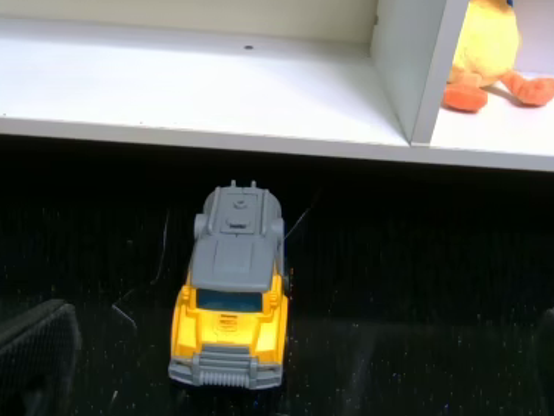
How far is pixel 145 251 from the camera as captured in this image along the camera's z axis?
0.339 metres

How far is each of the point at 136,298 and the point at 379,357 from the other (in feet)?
0.504

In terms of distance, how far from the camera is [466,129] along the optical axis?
322 millimetres

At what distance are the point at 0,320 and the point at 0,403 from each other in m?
0.242

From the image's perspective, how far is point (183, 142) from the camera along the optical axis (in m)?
0.297

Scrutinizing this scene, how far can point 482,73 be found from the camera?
348 millimetres

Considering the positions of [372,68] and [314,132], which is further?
[372,68]

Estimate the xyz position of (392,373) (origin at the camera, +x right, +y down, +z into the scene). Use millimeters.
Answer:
(66, 94, 274)

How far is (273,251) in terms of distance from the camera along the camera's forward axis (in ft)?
0.823

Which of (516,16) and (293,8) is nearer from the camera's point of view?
(516,16)

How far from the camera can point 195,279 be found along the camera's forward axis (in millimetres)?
237

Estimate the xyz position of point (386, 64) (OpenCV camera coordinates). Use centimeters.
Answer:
(8.5, -11.1, 36.4)

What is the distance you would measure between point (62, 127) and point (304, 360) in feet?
0.663

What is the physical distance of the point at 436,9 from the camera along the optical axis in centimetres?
26.3

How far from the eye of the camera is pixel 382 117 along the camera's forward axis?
32.6 cm

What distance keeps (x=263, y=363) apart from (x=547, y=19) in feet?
1.199

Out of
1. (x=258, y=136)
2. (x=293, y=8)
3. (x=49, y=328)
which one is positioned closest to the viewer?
(x=49, y=328)

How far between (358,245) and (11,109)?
0.832 feet

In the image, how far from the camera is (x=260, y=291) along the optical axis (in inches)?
9.15

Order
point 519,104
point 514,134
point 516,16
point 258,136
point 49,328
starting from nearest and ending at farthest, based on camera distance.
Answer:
1. point 49,328
2. point 258,136
3. point 514,134
4. point 519,104
5. point 516,16

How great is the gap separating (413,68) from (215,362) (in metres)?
0.212

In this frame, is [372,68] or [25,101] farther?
[372,68]

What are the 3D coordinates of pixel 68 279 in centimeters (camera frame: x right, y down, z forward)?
(-13.6, 4.7, 31.3)
